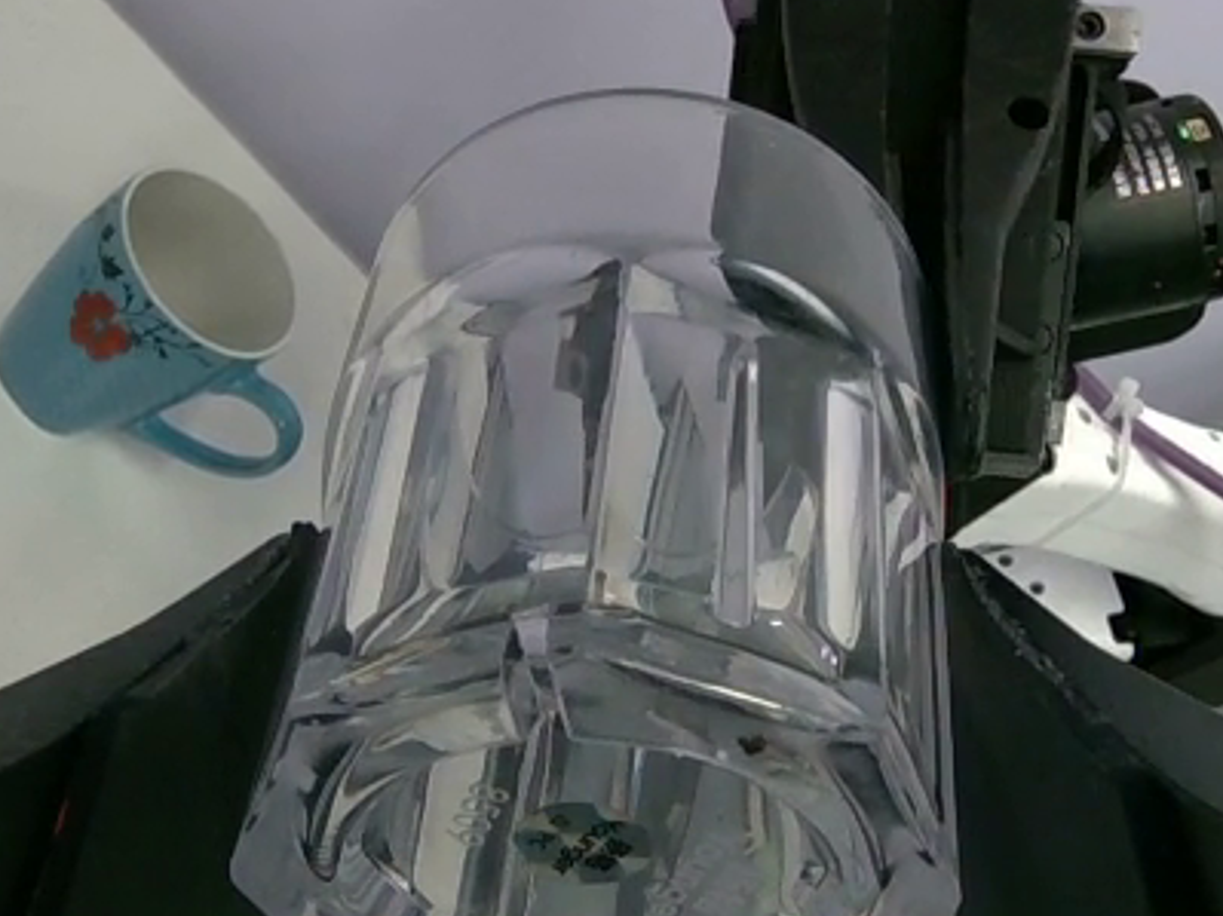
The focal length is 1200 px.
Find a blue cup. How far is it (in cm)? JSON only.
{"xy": [114, 310], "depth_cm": 42.5}
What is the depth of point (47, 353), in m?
0.449
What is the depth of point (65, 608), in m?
0.454
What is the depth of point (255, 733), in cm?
11.6
